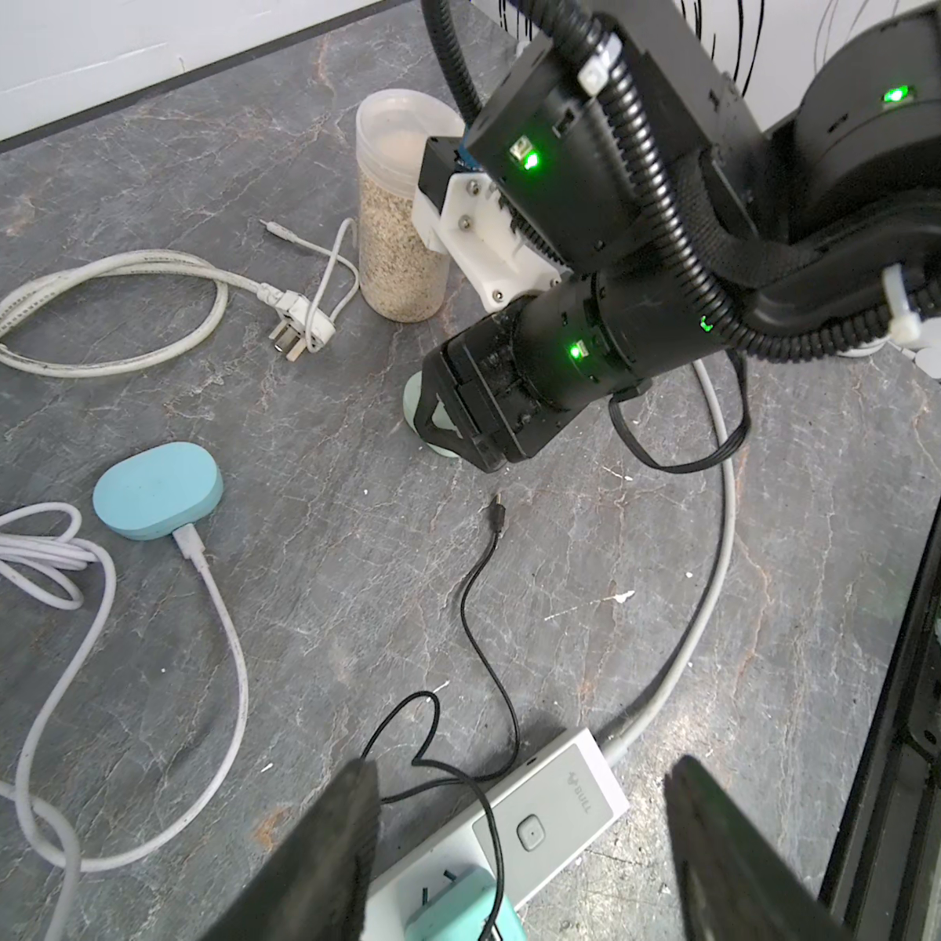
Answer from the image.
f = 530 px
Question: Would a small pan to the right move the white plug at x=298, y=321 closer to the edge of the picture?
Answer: yes

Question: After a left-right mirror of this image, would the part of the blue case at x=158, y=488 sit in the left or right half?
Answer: right

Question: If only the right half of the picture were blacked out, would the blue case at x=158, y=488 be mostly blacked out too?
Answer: no

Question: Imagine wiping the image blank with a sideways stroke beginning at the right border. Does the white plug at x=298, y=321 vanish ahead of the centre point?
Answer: no

